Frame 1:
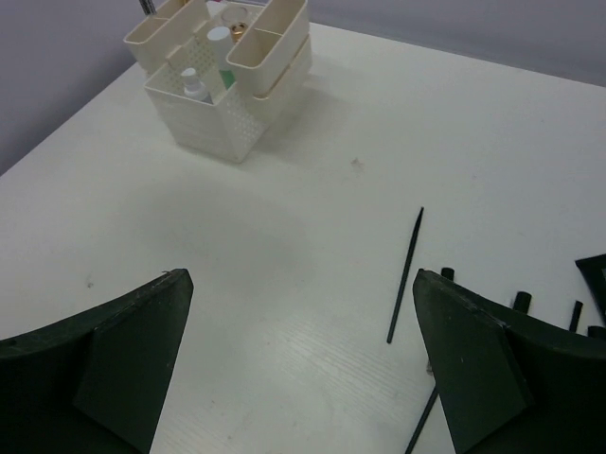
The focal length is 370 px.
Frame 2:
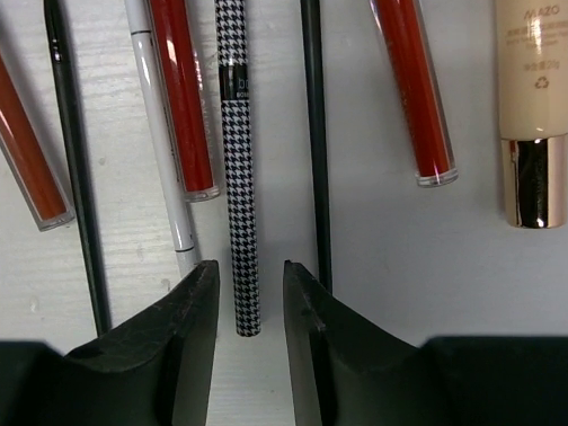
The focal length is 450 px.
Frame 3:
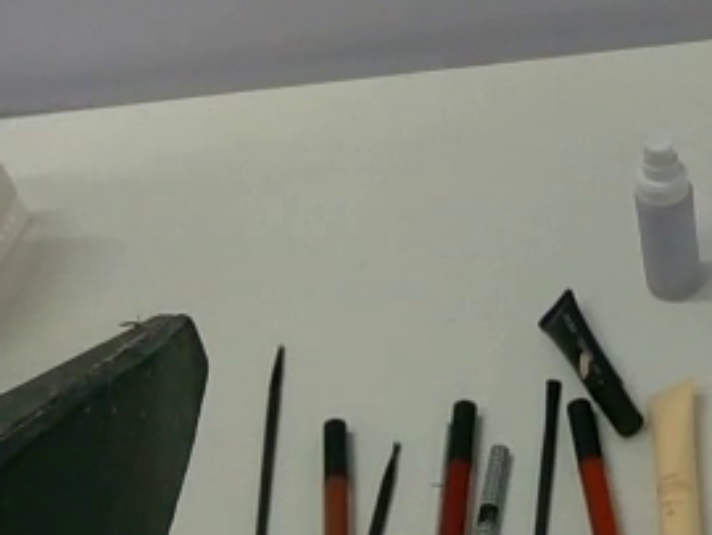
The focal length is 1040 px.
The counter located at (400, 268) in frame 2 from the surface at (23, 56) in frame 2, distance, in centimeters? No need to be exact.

Around 15 centimeters.

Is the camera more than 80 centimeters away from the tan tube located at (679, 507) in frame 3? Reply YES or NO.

NO.

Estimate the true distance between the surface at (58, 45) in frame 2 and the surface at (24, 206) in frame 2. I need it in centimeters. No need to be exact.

Around 6 centimeters.

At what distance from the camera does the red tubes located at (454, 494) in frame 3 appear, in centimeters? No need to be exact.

Around 51 centimeters.

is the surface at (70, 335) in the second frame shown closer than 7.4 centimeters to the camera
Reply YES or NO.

NO.

